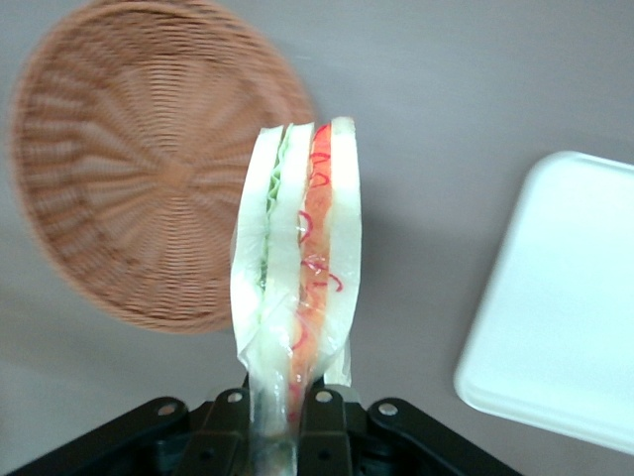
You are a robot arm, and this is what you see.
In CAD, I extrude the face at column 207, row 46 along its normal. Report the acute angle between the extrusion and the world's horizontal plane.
33 deg
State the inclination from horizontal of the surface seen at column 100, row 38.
60 deg
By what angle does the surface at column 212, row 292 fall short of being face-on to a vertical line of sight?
54 deg
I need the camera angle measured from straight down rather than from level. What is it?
15 deg
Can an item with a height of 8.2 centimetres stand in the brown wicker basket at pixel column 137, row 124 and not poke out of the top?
no
